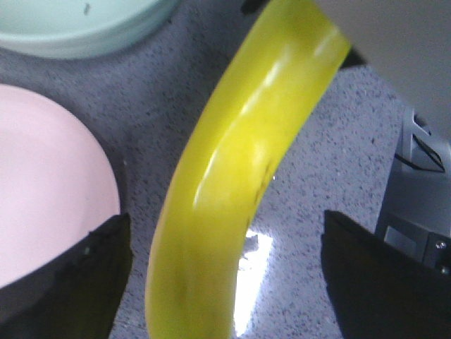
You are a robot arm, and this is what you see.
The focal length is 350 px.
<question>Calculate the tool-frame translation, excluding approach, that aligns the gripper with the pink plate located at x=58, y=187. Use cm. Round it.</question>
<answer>12 centimeters to the left and 4 centimeters down</answer>
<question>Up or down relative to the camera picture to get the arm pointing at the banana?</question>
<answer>up</answer>
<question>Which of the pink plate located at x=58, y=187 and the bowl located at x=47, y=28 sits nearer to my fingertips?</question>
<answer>the pink plate</answer>
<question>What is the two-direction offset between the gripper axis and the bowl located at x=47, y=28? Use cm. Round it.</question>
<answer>13 centimeters to the left and 7 centimeters up</answer>
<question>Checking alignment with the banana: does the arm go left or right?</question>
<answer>right</answer>
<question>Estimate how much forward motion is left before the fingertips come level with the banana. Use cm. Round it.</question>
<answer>approx. 4 centimeters</answer>
